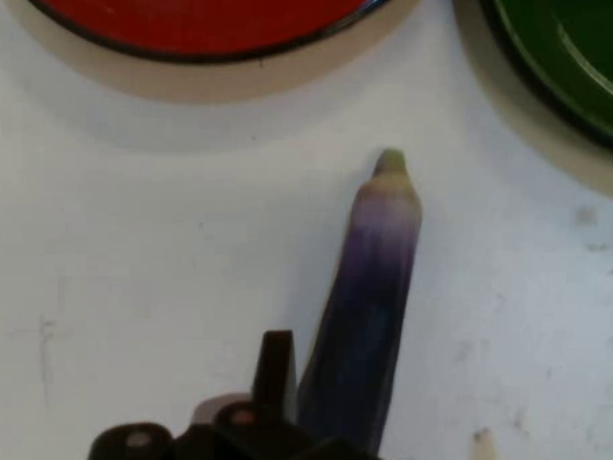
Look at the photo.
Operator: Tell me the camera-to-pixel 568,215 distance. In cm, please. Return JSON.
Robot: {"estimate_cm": 33.9}
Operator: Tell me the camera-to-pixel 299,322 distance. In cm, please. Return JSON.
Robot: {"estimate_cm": 34.5}
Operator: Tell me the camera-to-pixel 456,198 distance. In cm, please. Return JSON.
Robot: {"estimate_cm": 34.8}
